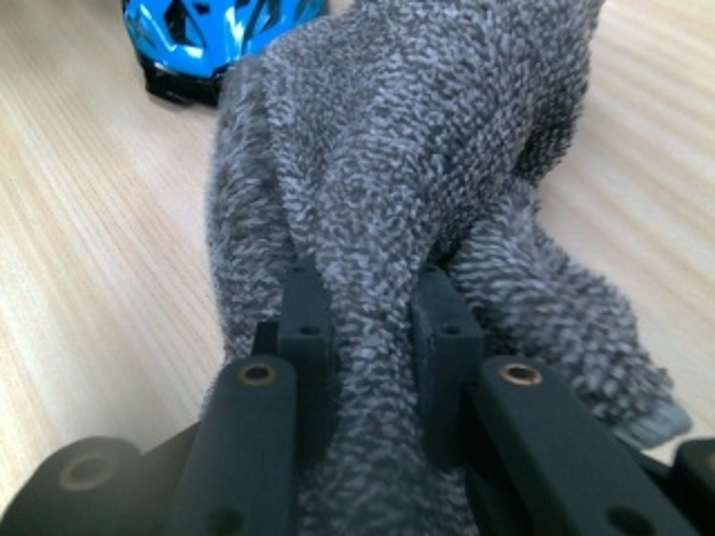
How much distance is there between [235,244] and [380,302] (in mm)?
35

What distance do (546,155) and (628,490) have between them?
0.07 metres

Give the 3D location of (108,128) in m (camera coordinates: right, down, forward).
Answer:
(-0.087, -0.049, 0.162)

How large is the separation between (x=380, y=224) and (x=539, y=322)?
2.9 centimetres

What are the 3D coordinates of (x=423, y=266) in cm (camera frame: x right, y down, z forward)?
(1.1, 0.0, 8.3)

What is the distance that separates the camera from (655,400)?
77mm

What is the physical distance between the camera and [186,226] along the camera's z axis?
0.14 metres

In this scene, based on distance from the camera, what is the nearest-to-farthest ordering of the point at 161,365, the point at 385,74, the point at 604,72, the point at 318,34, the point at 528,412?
the point at 528,412, the point at 385,74, the point at 318,34, the point at 161,365, the point at 604,72

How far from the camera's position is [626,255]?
0.13m

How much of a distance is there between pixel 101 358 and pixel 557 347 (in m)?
0.12

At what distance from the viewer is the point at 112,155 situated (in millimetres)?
157

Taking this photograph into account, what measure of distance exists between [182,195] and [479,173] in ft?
0.32

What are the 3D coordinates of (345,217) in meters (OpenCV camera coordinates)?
(-0.002, -0.008, 0.079)

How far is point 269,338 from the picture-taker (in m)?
0.08

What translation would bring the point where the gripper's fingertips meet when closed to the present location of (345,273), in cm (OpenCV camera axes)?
(-0.2, -0.6, -3.6)

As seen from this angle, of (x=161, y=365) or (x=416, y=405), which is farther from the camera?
(x=161, y=365)

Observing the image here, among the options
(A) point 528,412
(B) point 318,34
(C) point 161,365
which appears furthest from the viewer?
(C) point 161,365

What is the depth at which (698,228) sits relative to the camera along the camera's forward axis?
13.0 centimetres

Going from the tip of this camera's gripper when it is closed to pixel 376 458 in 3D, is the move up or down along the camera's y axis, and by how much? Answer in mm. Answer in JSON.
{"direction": "down", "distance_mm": 20}

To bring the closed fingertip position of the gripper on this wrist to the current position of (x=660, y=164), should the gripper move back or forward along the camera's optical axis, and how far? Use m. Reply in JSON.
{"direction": "forward", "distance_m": 0.025}

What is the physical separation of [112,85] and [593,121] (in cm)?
16.1

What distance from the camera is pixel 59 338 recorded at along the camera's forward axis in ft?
0.43

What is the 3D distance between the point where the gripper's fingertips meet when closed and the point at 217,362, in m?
0.04

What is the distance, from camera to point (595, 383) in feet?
0.24

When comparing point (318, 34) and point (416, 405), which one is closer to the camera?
point (416, 405)

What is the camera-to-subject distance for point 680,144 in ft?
0.46
